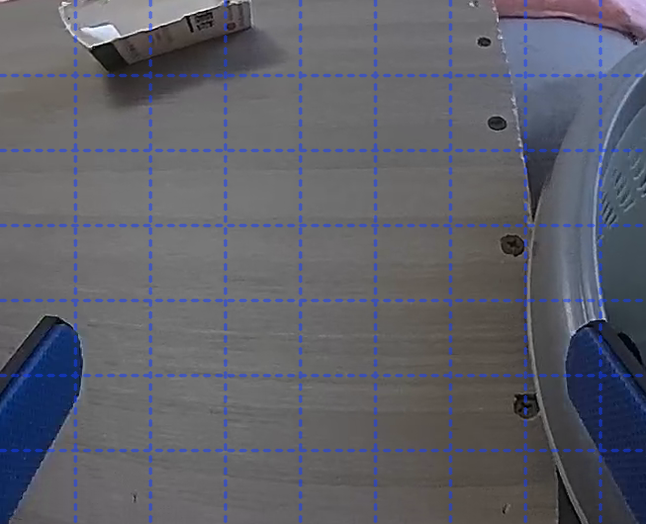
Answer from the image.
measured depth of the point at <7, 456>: 84 mm
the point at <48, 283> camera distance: 212 mm
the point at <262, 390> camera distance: 180 mm
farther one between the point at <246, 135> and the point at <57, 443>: The point at <246, 135>
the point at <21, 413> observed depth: 90 mm
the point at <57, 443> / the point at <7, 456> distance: 102 mm
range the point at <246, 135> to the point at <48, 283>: 99 mm
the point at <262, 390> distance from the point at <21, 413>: 97 mm
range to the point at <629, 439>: 88 mm
